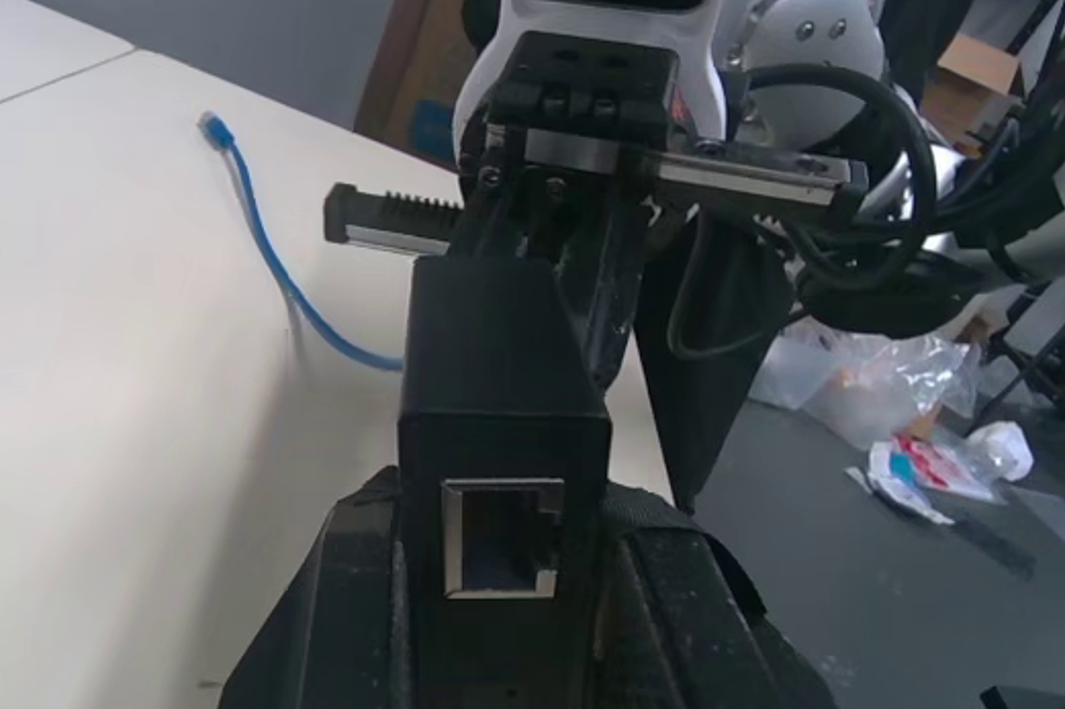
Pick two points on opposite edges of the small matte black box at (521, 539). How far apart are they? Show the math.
Real span ≈ 1.9 cm
Edge pixels: (401, 539), (595, 539)
Span in pixels = 595 - 401 = 194 px
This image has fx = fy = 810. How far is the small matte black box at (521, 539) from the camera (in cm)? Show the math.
Depth = focal length * real span / span in pixels = 810 * 1.9 / 194 = 7.9 cm
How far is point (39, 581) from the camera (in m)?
0.208
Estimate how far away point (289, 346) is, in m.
0.343
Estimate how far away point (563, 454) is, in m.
0.075
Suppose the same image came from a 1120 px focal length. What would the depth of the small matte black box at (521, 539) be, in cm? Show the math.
Depth = focal length * real span / span in pixels = 1120 * 1.9 / 194 = 11.0 cm
